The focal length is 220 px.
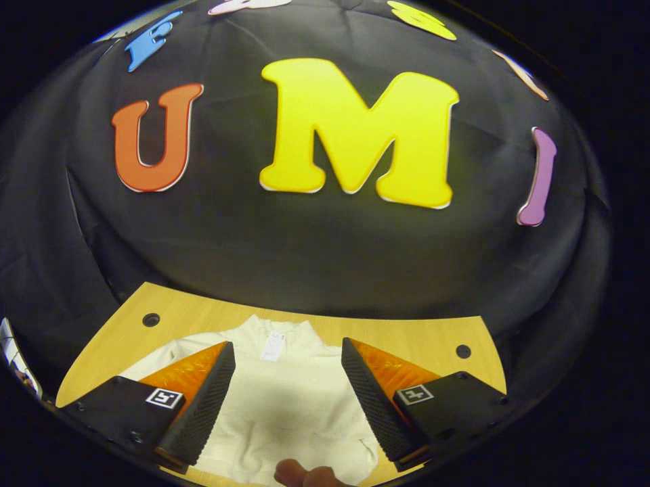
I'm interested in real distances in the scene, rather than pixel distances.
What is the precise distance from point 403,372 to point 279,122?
408 millimetres

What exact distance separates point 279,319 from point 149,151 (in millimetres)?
586

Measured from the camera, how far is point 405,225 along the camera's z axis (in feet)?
1.361

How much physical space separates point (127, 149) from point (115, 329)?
0.565 metres

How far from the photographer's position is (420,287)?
1.669ft

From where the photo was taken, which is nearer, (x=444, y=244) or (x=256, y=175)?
(x=256, y=175)

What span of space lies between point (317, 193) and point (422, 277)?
1.108 feet

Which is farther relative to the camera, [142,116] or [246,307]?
[246,307]

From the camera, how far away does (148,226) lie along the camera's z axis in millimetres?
430

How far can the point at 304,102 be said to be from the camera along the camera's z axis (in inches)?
11.72

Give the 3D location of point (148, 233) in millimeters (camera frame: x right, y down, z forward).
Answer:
(-474, -38, 442)

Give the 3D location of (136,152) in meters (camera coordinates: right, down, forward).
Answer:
(-0.430, -0.258, 0.318)

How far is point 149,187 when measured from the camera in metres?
0.370

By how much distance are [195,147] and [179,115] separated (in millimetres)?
98

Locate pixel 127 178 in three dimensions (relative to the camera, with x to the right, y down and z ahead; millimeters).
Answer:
(-490, -202, 351)

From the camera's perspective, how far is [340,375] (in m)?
0.383

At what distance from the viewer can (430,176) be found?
1.170 feet

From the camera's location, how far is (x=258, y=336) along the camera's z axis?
451 millimetres

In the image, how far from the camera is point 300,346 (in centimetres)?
44.7

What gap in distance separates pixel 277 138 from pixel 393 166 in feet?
0.700

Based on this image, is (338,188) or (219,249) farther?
(219,249)
